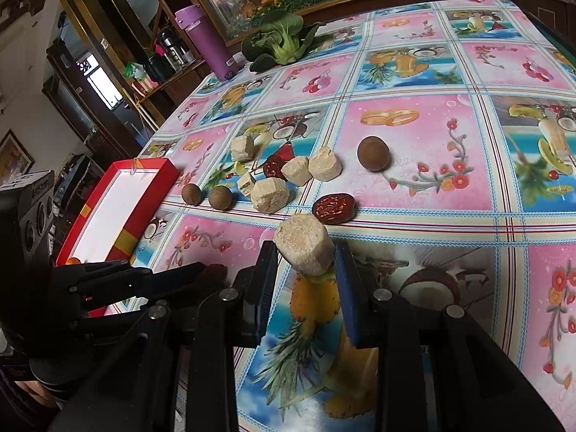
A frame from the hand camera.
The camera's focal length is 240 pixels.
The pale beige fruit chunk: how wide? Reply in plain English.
roughly 2.4 cm
